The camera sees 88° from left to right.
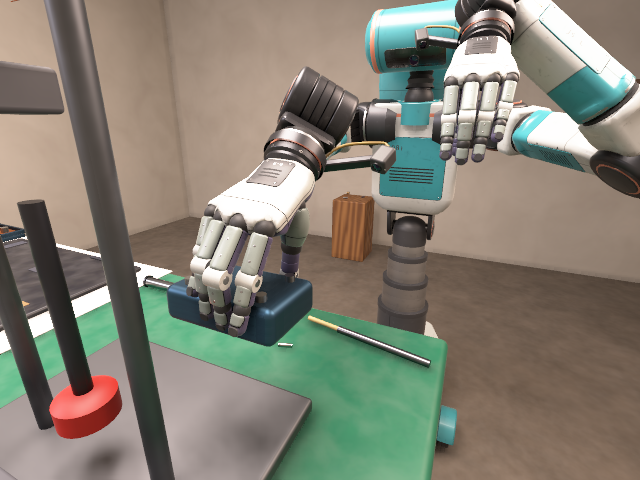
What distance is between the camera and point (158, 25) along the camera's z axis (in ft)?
10.913

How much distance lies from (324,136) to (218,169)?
11.749 ft

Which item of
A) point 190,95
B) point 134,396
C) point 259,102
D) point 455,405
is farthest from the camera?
point 190,95

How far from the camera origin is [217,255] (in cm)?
25.4

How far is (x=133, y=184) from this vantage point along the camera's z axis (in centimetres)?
332.1

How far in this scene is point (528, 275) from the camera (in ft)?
8.331

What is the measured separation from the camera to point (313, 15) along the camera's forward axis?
110.12 inches

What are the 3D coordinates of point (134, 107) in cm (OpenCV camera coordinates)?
(-179.0, -127.9, 321.6)

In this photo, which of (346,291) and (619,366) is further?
(346,291)

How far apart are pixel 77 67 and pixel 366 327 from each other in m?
0.501

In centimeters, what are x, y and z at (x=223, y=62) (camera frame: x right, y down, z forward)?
(-94.5, -173.9, 326.5)

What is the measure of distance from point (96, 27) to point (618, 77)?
11.967ft

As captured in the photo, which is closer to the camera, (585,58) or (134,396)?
(134,396)

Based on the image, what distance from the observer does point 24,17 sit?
2.367 metres

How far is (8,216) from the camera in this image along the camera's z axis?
2.443 metres

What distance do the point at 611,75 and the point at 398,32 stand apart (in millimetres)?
432

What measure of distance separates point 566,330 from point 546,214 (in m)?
1.037

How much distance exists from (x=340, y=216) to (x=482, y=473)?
191.2 cm

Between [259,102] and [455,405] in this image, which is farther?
[259,102]

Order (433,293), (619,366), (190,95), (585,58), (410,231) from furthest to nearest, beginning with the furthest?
(190,95)
(433,293)
(619,366)
(410,231)
(585,58)

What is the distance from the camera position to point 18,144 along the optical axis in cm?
243.7

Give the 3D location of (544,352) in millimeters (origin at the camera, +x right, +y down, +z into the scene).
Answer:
(1129, 566, 1677)

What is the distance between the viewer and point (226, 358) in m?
0.488
